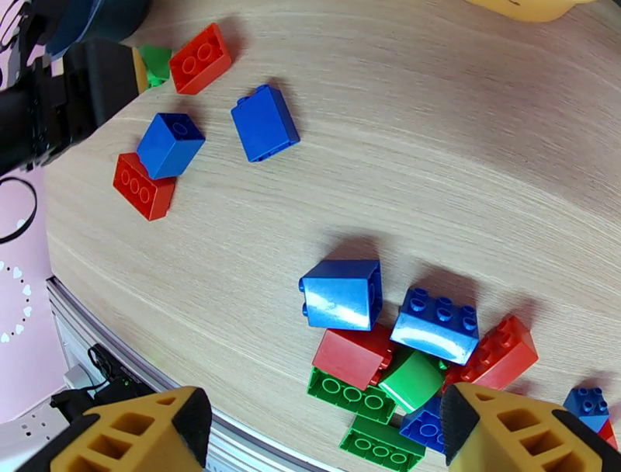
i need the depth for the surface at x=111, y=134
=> 0.265 metres.
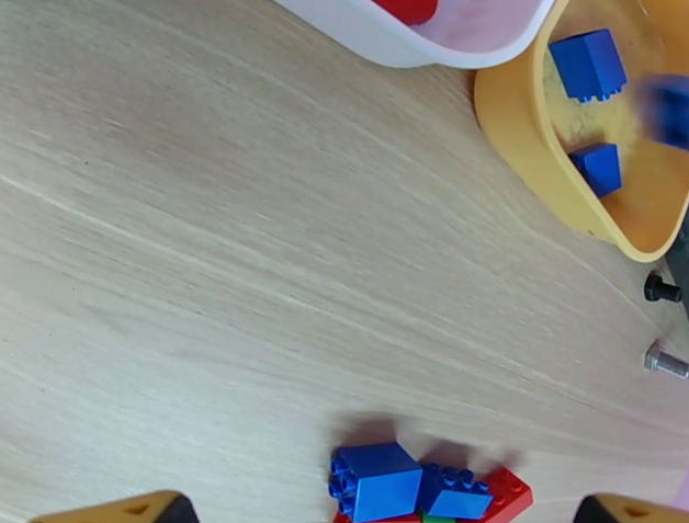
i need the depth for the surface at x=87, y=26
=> 0.161 metres.
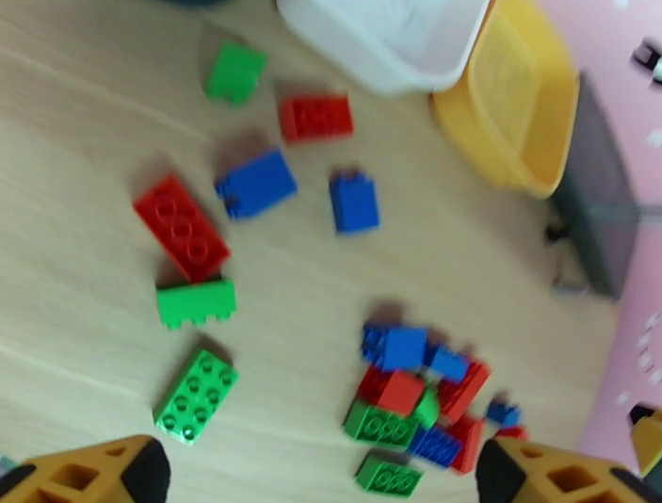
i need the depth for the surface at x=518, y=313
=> 0.424 metres.
